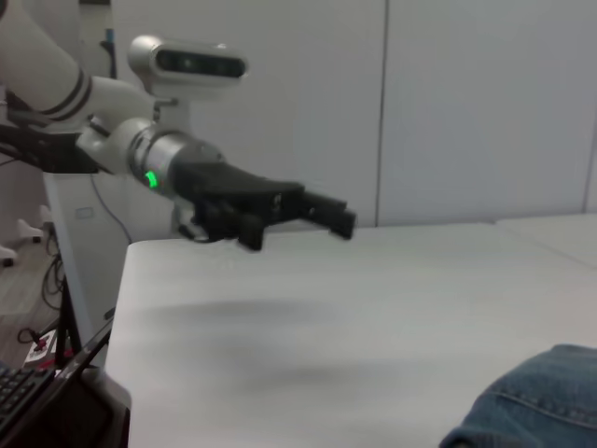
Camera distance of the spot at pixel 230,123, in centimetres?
Looks like 79.8 cm.

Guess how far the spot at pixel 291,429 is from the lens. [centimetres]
Close to 39.0 cm.

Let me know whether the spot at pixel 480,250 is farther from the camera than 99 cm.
No.

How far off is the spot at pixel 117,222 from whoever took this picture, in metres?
Depth: 1.369 m.

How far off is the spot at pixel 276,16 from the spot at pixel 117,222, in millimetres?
About 785 mm.

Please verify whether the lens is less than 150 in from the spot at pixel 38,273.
Yes.

